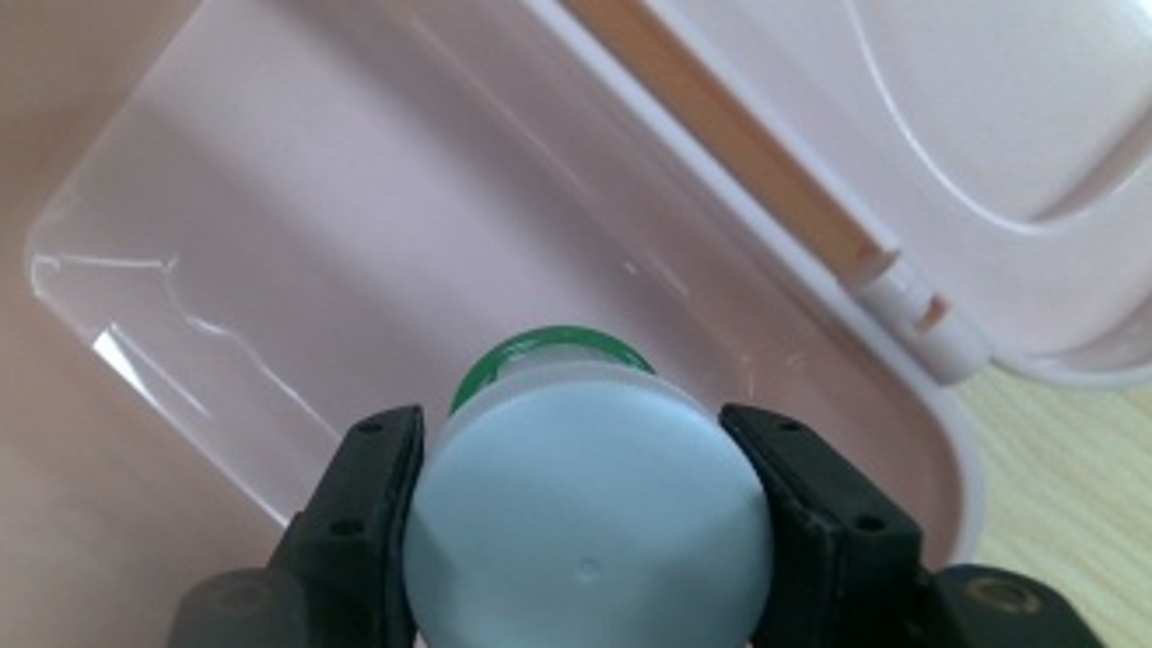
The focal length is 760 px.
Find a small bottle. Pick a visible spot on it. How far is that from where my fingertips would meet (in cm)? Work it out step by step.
Where the fingertips would meet: pixel (563, 464), depth ≈ 11.2 cm
Small bottle: pixel (590, 530), depth ≈ 8.2 cm
Ahead = object depth - fingertip depth = 8.2 - 11.2 = -3.0 cm
Right of the fingertips ≈ 0.0 cm
Down from the fingertips ≈ 0.5 cm
Total distance = sqrt(ahead^2 + right^2 + down^2) = sqrt((-3.0)^2 + 0.0^2 + 0.5^2) = 3.0 cm
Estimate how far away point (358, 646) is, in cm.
7.5
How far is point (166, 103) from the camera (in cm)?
23.4
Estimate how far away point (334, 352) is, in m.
0.244
